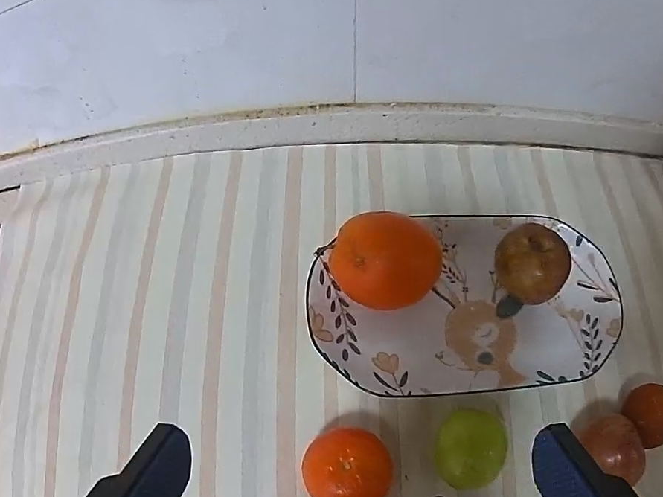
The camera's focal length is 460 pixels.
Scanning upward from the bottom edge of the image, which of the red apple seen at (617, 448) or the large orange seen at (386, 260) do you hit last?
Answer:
the large orange
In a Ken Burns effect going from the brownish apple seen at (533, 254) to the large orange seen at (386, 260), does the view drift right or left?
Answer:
left
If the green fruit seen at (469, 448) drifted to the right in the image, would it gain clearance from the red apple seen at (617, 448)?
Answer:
no
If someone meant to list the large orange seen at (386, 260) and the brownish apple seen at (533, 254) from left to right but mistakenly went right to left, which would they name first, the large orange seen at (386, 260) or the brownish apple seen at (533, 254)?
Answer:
the brownish apple
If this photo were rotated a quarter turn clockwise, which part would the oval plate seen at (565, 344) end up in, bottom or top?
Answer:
bottom
